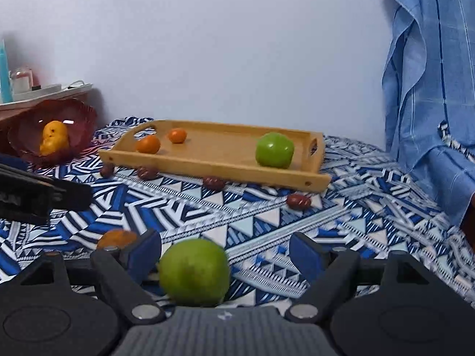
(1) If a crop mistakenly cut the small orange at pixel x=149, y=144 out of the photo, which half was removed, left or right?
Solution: left
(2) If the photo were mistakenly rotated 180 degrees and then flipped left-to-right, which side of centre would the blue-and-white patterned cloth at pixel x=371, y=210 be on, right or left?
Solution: right
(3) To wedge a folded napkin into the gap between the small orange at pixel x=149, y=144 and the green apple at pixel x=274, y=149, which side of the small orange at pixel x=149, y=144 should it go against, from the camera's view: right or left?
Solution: right
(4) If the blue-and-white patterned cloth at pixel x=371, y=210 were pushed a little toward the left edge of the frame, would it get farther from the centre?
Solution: no
